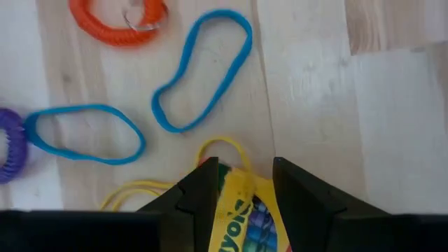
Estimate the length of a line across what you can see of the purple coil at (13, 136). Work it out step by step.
Real size ≈ 4.0 cm
Endpoints: (13, 178), (14, 112)
Size in pixels = √((14 − 13)² + (178 − 112)²) = 66 px
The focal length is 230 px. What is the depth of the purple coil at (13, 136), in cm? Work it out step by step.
Depth = focal length × real size / size in pixels = 230 × 4.0 / 66 = 13.9 cm
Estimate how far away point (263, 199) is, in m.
0.12
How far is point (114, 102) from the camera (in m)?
0.14
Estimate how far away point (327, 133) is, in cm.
11.9
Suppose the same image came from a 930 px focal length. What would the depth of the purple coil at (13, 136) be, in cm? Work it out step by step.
Depth = focal length × real size / size in pixels = 930 × 4.0 / 66 = 56.4 cm
